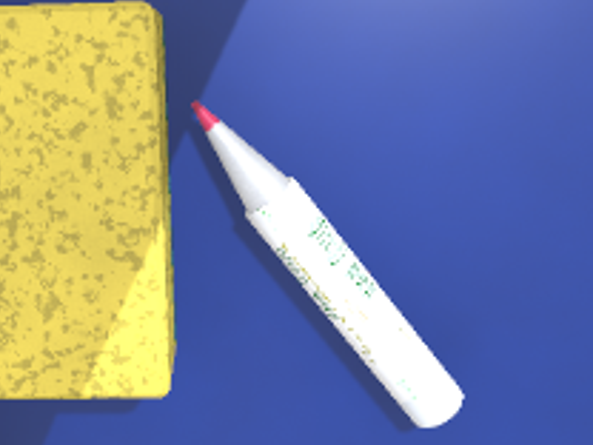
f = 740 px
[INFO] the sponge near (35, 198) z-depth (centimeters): 19.4
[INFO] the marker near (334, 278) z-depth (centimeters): 22.7
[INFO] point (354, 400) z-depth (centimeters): 25.7
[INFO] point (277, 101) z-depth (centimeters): 23.3
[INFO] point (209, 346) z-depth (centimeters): 24.7
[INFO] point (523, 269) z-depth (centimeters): 25.3
